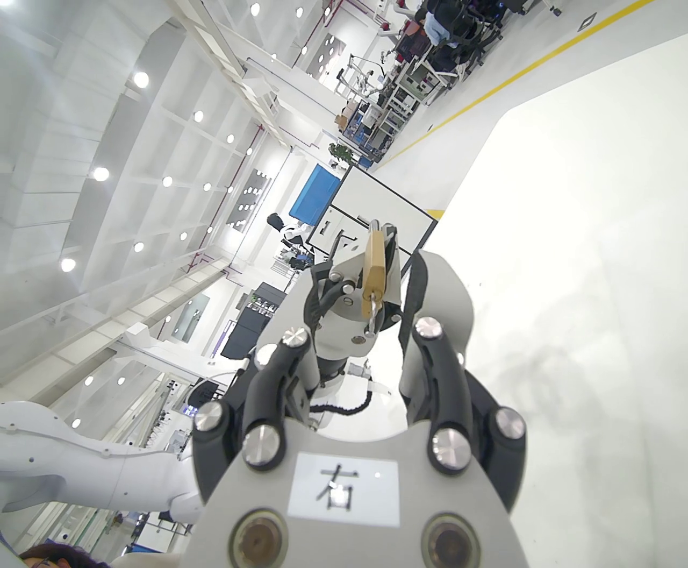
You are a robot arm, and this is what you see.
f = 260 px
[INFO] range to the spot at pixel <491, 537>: 0.043 m.
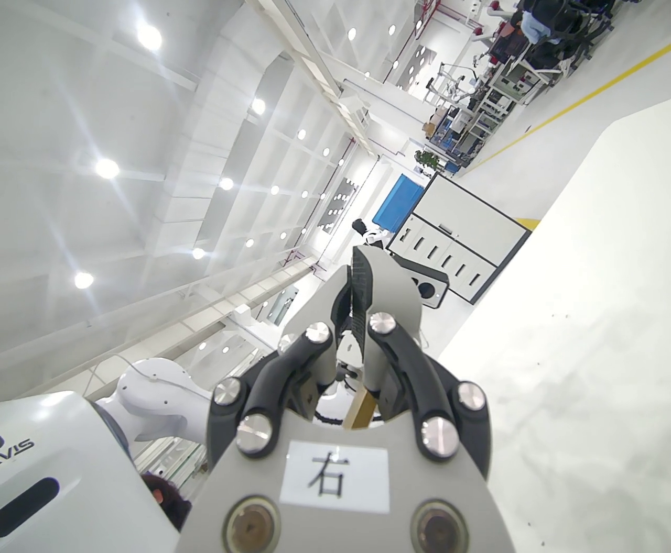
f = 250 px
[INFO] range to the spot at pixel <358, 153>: 6.518 m.
